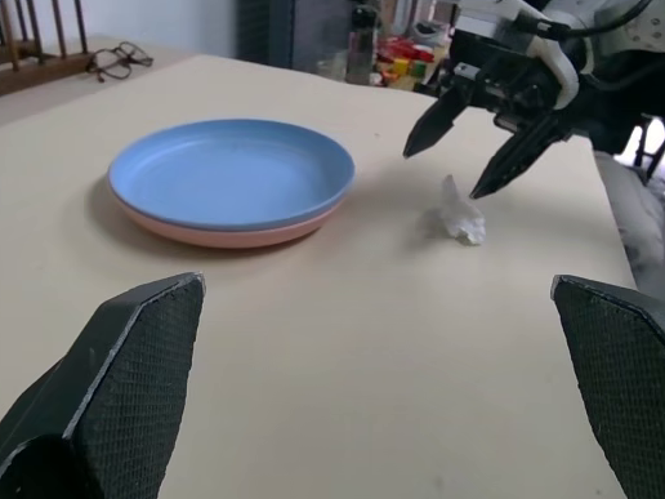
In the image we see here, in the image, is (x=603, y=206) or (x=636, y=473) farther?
(x=603, y=206)

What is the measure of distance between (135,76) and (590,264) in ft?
2.014

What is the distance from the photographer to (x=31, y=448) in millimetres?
56

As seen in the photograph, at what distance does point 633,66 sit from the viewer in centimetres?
37.9

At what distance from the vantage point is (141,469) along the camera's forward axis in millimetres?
72

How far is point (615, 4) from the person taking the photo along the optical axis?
0.339 metres

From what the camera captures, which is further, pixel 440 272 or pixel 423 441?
pixel 440 272

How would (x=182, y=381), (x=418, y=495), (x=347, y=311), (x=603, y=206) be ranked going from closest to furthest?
1. (x=182, y=381)
2. (x=418, y=495)
3. (x=347, y=311)
4. (x=603, y=206)

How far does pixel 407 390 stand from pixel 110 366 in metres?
0.216

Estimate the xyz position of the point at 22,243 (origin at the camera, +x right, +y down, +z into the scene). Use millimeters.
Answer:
(-210, -4, 338)

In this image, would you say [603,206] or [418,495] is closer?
[418,495]

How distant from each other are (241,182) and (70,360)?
1.219 ft

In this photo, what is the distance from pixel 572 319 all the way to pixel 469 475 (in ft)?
0.517

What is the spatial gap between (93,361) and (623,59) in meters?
0.426

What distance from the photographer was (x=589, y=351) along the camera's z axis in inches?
3.48

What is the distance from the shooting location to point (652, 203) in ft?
3.047

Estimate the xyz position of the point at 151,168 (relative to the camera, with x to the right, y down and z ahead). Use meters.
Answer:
(-0.154, -0.069, 0.426)

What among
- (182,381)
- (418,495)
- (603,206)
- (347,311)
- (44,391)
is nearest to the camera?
(44,391)

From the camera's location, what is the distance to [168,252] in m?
0.343

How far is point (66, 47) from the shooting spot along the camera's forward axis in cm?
78.0

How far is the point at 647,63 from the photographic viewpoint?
0.380 meters

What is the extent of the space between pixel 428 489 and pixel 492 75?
0.271m

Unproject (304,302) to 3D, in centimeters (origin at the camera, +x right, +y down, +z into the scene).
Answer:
(-1.7, 3.3, 31.3)
